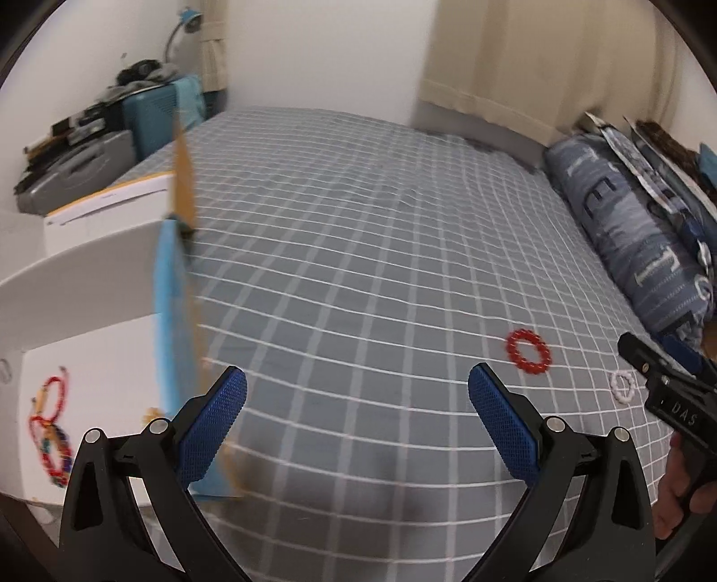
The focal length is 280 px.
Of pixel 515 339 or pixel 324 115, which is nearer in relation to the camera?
pixel 515 339

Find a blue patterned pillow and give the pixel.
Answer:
(636,233)

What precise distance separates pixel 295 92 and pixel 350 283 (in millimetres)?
1013

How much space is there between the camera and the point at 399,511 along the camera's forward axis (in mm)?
174

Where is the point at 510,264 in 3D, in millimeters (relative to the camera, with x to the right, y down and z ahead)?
(299, -57, 475)

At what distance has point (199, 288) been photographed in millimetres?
309

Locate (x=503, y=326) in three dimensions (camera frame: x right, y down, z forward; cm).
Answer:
(20.6, 4.5, 34.4)

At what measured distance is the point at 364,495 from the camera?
7.21 inches

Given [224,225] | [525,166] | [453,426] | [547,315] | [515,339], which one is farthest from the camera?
[525,166]

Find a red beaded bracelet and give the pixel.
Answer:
(529, 349)

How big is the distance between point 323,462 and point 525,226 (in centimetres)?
70.7

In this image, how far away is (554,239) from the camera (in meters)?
0.605

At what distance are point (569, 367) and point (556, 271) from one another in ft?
0.921

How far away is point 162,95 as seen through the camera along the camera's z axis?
596 mm

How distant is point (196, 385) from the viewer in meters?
0.175

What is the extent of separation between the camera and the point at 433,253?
17.64 inches

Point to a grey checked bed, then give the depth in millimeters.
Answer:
[358,250], 420 millimeters

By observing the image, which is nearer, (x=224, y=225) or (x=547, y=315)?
(x=547, y=315)

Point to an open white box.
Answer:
(90, 313)

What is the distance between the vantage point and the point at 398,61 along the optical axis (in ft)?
2.476

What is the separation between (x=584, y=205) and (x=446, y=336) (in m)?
0.805

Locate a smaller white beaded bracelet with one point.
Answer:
[624, 386]
